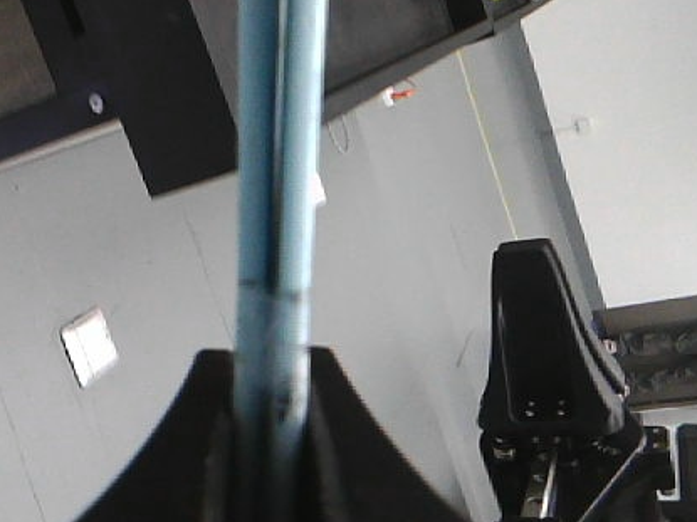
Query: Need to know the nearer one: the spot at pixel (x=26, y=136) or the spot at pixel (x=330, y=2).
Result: the spot at pixel (x=26, y=136)
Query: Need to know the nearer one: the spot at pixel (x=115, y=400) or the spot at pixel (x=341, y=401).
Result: the spot at pixel (x=341, y=401)
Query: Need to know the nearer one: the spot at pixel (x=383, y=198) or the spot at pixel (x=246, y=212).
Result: the spot at pixel (x=246, y=212)
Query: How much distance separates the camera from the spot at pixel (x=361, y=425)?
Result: about 9.8 cm
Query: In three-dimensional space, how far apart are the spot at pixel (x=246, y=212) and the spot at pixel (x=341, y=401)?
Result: about 2.6 cm
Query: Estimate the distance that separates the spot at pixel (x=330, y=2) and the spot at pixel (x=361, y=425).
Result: about 105.9 cm
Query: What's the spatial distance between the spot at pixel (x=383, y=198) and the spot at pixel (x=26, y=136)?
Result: about 268.8 cm
